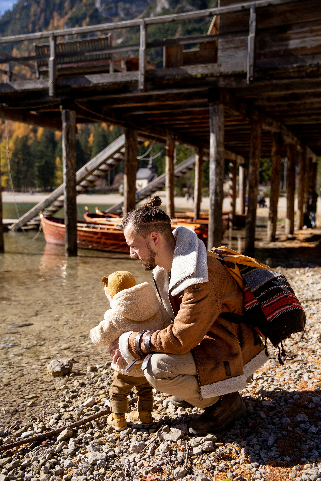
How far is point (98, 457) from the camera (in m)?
2.63
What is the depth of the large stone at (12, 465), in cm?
264.3
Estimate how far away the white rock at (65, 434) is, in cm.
294.5
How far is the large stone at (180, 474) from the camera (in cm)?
241.0
